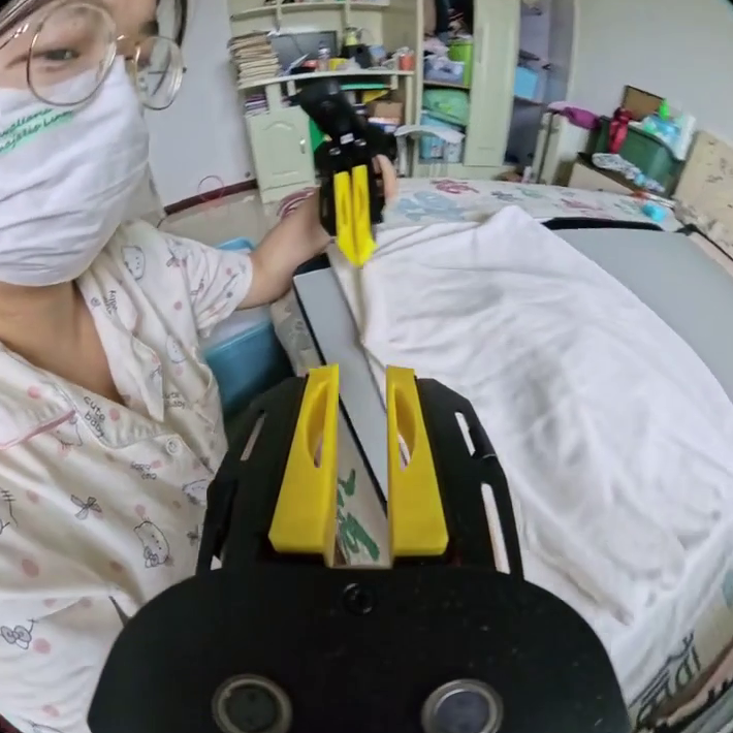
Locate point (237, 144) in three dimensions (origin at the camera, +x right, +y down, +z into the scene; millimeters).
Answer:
(-1170, -2051, 2092)

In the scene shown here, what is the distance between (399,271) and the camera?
0.372 metres

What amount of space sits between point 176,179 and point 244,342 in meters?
2.705

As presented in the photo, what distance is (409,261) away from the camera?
0.391 metres

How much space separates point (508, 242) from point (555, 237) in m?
0.119

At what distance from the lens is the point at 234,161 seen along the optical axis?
2208 mm

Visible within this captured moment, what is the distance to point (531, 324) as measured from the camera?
27.1 centimetres

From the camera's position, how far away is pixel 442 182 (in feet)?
2.399

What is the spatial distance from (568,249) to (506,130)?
2711mm

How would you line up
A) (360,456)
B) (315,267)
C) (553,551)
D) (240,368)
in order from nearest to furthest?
(553,551), (360,456), (315,267), (240,368)

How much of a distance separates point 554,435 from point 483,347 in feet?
0.334

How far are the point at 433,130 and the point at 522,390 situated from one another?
2.236 metres

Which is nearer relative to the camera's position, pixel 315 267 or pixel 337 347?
pixel 337 347

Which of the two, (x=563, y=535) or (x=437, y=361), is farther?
(x=437, y=361)

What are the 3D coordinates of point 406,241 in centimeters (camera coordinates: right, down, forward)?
(6.3, -20.0, 44.3)

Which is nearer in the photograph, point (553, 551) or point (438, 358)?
point (553, 551)

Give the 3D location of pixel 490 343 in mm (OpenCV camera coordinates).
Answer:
(117, -22, 261)

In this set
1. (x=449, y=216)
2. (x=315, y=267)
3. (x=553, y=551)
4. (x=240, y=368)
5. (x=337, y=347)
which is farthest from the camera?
(x=240, y=368)

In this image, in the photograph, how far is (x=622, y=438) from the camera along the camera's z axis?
188 mm

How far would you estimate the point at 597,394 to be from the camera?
21.7cm

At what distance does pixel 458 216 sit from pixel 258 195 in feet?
8.004

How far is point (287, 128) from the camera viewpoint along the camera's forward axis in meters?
1.742

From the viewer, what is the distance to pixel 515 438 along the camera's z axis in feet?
0.678
